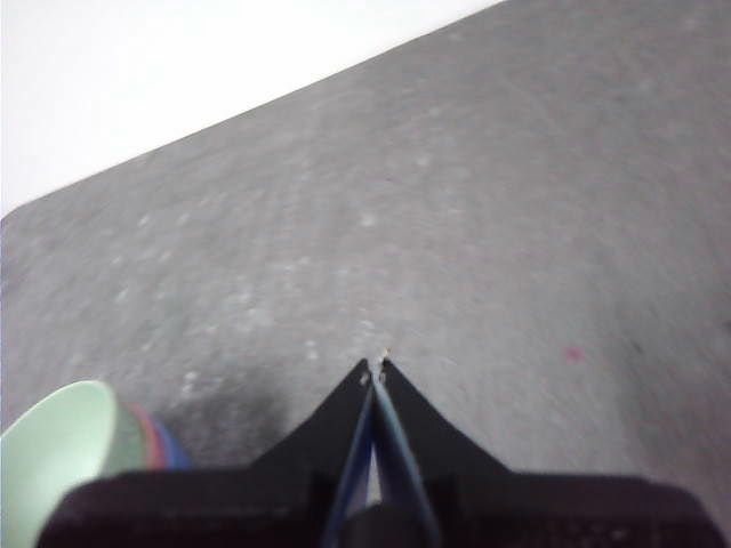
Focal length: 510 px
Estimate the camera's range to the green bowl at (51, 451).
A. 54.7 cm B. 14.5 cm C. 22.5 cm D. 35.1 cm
D
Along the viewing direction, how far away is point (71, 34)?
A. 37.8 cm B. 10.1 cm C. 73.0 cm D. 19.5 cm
C
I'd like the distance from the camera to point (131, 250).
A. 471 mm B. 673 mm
B
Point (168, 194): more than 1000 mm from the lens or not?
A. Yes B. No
B
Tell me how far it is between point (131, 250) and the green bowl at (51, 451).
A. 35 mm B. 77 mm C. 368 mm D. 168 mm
C
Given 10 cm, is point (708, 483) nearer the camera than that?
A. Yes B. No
B
